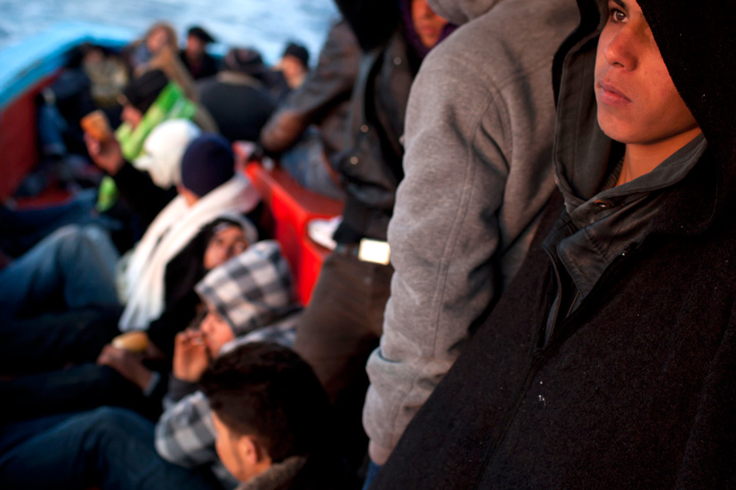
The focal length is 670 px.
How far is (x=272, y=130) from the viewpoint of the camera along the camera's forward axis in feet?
9.69

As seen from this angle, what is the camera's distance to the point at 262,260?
2.26m

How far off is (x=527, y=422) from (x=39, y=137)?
15.8 feet

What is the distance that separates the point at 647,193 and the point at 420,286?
0.41m

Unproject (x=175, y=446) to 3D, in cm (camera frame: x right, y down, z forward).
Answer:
(-49, 52, 176)

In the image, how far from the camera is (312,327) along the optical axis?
1729 mm

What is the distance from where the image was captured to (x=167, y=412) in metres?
1.87

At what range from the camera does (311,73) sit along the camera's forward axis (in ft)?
8.66

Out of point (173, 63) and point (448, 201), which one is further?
point (173, 63)

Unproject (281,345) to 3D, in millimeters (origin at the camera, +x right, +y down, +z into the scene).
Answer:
(-212, 247, 1679)

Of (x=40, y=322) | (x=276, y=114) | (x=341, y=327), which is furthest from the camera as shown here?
(x=276, y=114)

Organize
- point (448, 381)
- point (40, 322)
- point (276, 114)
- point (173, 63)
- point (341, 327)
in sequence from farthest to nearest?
point (173, 63)
point (276, 114)
point (40, 322)
point (341, 327)
point (448, 381)

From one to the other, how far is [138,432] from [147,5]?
1910 centimetres

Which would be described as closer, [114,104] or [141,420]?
[141,420]

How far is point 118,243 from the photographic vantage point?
342 cm

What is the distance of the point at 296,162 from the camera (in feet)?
9.92

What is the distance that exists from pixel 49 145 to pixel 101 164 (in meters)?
2.13

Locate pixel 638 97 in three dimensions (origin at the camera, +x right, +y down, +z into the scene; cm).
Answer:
(32, -18, 79)

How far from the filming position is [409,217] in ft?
3.62

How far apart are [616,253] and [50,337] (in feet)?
7.18

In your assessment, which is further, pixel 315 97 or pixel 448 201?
pixel 315 97

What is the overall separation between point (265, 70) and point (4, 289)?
12.5ft

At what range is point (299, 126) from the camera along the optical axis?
2.84 metres
